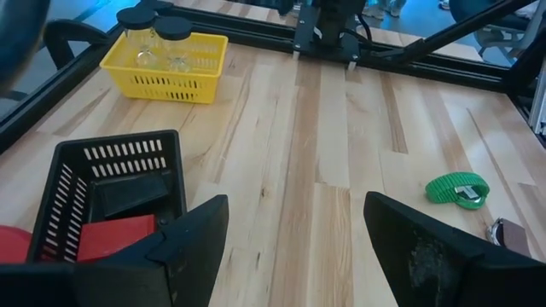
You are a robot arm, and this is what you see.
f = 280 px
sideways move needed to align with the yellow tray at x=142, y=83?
19.2 centimetres to the left
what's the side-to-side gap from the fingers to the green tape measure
21.9 centimetres to the right
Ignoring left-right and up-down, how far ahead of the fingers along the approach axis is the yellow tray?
29.0 centimetres
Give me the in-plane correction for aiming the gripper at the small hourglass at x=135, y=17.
19.0 centimetres to the left, then 10.3 centimetres up
